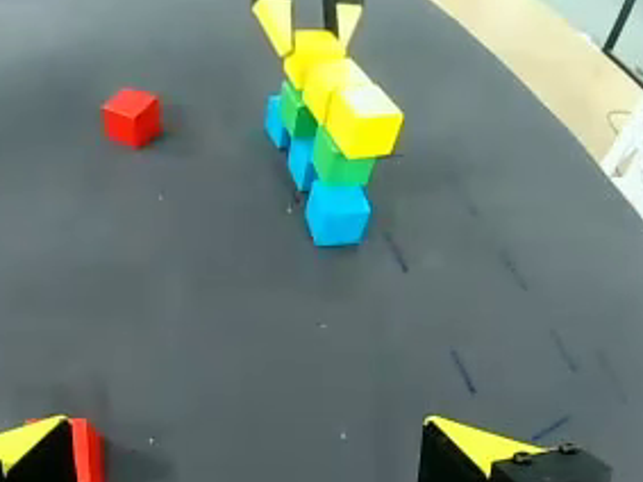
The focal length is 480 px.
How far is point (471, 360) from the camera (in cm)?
26.2
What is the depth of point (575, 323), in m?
0.285
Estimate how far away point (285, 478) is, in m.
0.213
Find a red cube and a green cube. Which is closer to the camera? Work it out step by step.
Red cube: at (130, 114), depth: about 32.2 cm
Green cube: at (332, 169), depth: about 28.2 cm
Compare the depths: 28.2 < 32.2
Closer: green cube
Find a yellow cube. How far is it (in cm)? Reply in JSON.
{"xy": [364, 119], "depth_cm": 24.5}
